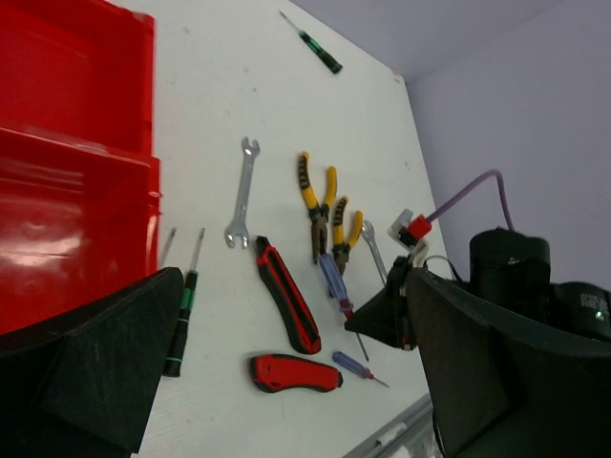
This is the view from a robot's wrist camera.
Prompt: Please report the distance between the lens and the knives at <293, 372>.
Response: 0.407 m.

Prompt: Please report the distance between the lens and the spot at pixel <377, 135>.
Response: 0.743 m.

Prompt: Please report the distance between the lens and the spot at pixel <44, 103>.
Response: 0.302 m.

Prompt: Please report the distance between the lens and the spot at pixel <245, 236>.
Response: 0.425 m.

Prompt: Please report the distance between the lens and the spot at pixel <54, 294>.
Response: 0.273 m.

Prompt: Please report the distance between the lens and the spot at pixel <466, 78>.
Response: 0.882 m.

